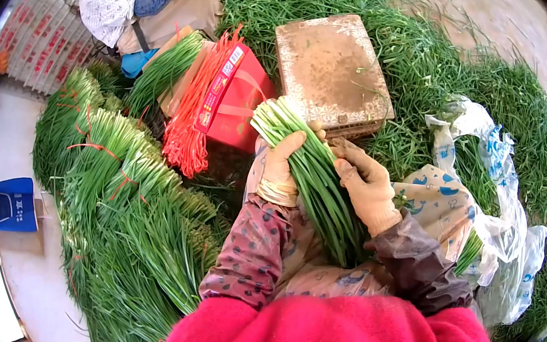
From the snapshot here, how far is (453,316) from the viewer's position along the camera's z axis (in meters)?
0.166

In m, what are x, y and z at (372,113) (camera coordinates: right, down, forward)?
(0.294, -0.176, 0.592)

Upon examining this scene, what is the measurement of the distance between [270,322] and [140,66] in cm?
118.6

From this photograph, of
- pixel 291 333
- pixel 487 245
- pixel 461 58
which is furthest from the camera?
pixel 461 58

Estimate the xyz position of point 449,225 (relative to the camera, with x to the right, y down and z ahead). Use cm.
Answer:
(38.3, 11.7, 35.2)

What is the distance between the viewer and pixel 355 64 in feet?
2.013

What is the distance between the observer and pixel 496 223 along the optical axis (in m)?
0.471

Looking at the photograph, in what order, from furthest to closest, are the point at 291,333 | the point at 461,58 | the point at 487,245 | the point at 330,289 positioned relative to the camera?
the point at 461,58
the point at 487,245
the point at 330,289
the point at 291,333

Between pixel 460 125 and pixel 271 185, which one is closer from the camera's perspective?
pixel 271 185

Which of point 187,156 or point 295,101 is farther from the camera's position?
point 295,101

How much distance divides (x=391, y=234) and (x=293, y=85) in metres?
0.537

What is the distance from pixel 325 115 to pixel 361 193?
40.1 cm

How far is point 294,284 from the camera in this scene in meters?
0.340

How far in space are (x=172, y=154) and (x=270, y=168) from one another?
36.6 centimetres

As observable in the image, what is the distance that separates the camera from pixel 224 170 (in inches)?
39.13

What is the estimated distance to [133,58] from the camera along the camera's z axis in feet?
2.827

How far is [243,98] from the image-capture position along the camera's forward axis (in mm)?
673

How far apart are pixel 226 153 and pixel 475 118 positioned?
1.067 m

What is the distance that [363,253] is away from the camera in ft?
1.114

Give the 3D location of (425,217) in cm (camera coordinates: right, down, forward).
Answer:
(34.9, 10.5, 40.7)

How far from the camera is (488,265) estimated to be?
411mm

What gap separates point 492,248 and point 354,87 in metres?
0.777

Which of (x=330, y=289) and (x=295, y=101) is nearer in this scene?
(x=330, y=289)
